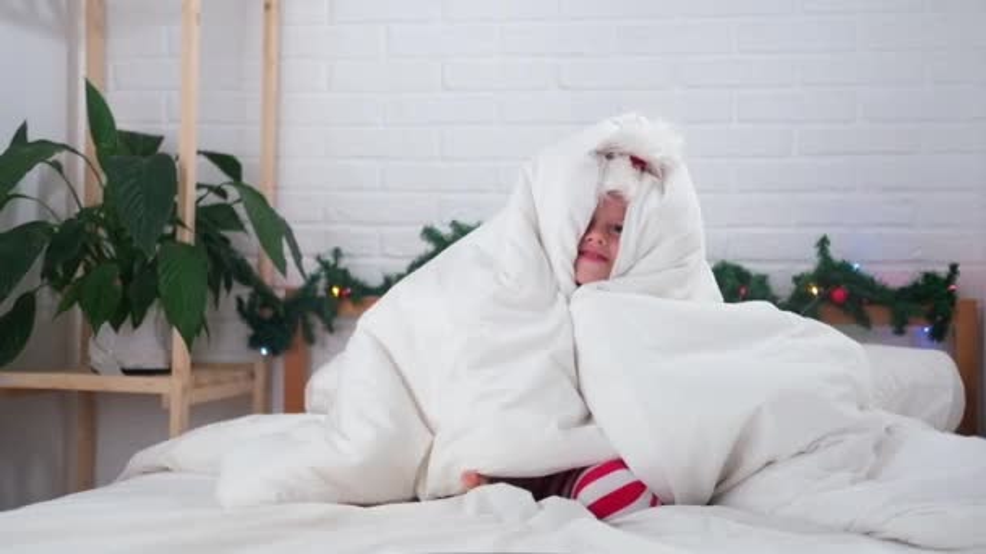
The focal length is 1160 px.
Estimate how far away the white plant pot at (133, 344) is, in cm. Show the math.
Edges: (89, 340), (169, 340)
Physical size ~ 18.5 cm
Size in the image = 169 - 89 = 80 px
Distance = focal length * physical size / size in the image = 1160 * 18.5 / 80 = 268.2 cm
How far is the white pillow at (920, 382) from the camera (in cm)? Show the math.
Edges: (874, 387), (964, 388)
Physical size ~ 19.0 cm
Size in the image = sqrt((964 - 874)**2 + (388 - 387)**2) = 90 px
Distance = focal length * physical size / size in the image = 1160 * 19.0 / 90 = 244.9 cm
